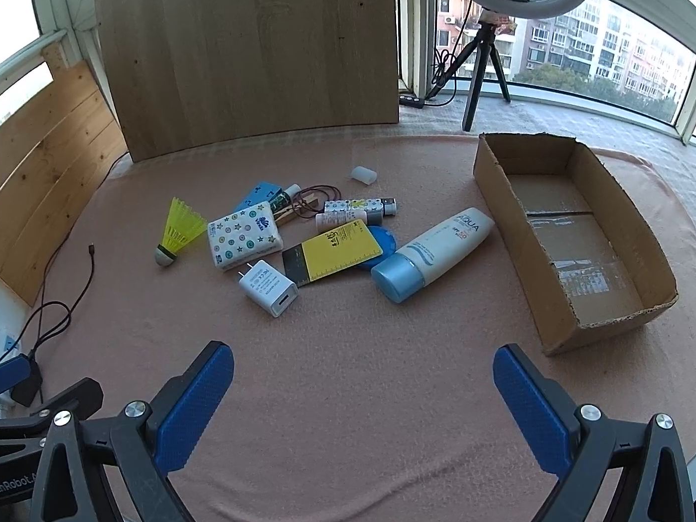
### To bring the blue cap at (398, 278) into the middle of the view after focusing on the white charger plug, should I tell the operator to pan right or left? Answer in JSON.
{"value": "right"}

### Imagine wiping the image blank with a sideways stroke beginning at the right border. Does the open cardboard box at (605, 328) vanish ahead of the centre point? Answer in JSON.
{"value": "yes"}

### Wiping the photo from its right edge toward its left edge, which gets reached sooner, the star-patterned tissue pack or the blue cap at (398, 278)? Answer in JSON.
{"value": "the blue cap"}

### Suppose a robot drags the star-patterned tissue pack a little to the left. Relative to the image, is that toward the centre or away from the centre? Answer in JSON.
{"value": "away from the centre"}

